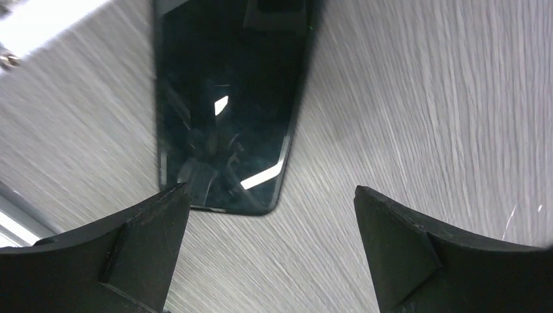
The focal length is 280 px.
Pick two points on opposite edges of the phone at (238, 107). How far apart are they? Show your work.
Real span ≈ 7.6 cm
Edges: (156, 107), (297, 107)
Apparent span = 297 − 156 = 141 px
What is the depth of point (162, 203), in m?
0.114
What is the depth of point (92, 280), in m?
0.071
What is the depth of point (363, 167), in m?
0.182
